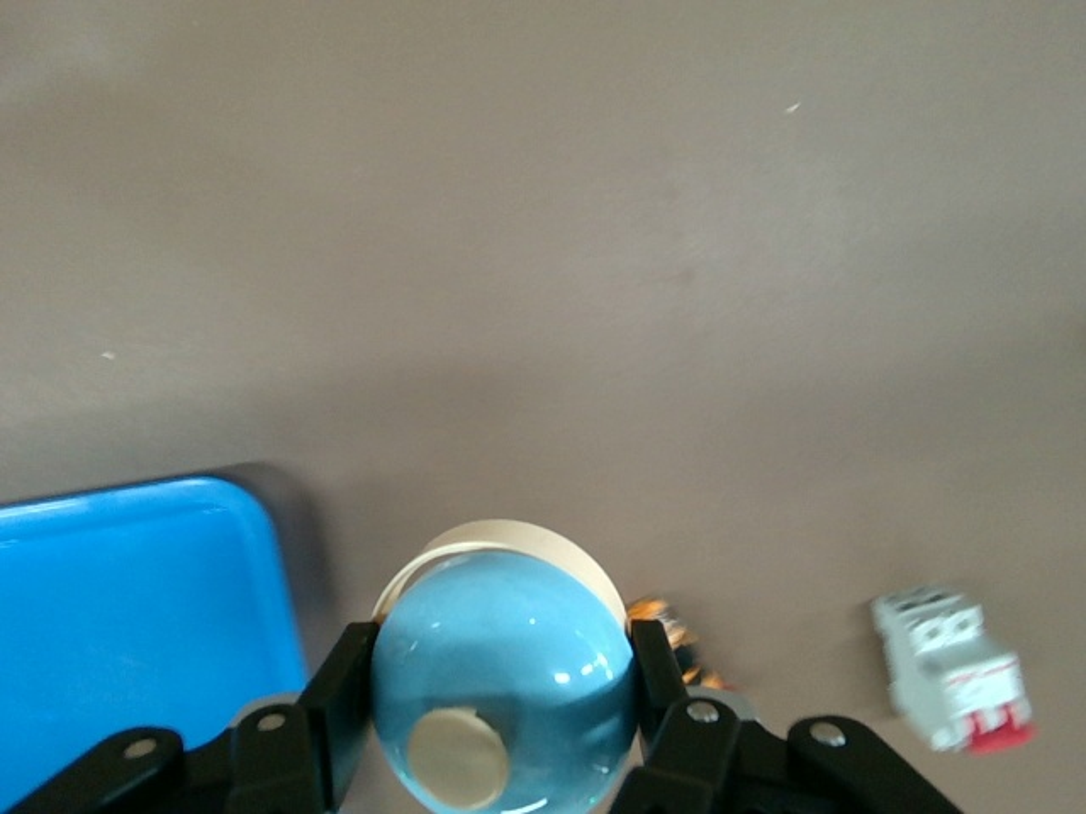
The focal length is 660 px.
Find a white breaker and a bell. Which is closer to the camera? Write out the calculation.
White breaker: at (951, 670), depth ≈ 34.0 cm
Bell: at (511, 670), depth ≈ 12.1 cm
Comparison: 12.1 < 34.0
Closer to the camera: bell
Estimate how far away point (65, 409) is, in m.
0.366
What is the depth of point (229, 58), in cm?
34.6
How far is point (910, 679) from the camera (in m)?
0.374
